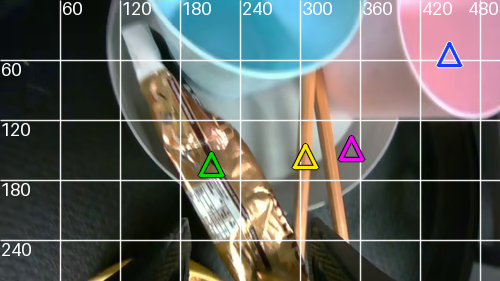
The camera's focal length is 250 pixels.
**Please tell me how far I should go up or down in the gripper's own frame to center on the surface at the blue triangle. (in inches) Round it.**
2 in up

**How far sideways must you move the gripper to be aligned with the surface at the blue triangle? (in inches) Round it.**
4 in to the right

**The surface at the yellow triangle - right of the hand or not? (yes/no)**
yes

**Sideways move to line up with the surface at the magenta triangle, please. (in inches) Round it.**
3 in to the right

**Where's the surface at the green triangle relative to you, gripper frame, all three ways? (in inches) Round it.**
1 in to the left, 0 in up, 1 in forward

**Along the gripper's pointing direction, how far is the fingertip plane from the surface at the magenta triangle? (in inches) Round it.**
3 in

